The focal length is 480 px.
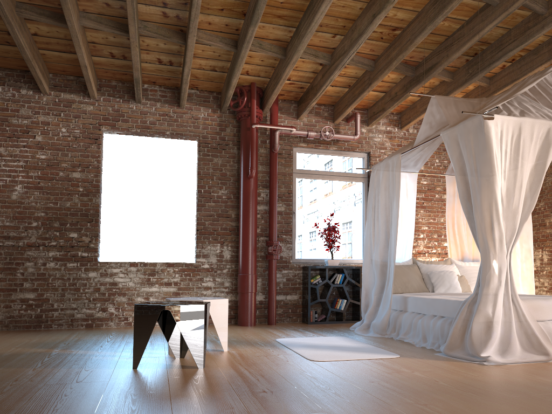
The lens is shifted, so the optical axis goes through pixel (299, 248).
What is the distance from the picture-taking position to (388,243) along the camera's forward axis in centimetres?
574

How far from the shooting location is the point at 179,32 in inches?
211

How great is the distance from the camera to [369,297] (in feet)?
19.8

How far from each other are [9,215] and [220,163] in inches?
111

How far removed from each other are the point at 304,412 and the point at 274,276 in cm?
438

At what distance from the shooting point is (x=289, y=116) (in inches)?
286

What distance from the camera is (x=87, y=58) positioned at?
5.53 m

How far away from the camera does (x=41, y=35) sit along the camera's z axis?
5.40 metres

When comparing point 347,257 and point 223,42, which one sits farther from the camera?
point 347,257

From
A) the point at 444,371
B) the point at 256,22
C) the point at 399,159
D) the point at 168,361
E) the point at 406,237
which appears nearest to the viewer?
the point at 444,371

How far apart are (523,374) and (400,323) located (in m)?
1.91

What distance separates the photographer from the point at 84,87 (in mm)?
6438

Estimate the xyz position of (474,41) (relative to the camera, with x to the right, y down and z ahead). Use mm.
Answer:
(1873, -2233, 5132)

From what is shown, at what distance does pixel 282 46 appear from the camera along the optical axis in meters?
5.69

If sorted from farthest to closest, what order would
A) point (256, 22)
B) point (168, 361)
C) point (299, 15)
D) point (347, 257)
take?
point (347, 257) > point (299, 15) > point (256, 22) > point (168, 361)

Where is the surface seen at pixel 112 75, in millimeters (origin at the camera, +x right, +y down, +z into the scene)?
(-2515, -2320, 6378)

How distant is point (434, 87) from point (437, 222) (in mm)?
2200

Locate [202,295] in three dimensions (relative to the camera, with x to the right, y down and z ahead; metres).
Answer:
(-1.37, 0.67, 6.74)

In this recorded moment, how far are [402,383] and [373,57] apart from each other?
4373 mm

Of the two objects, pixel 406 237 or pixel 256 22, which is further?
pixel 406 237

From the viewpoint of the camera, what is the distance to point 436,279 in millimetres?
5902

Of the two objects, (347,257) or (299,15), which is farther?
(347,257)

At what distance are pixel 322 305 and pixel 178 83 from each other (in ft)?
12.5
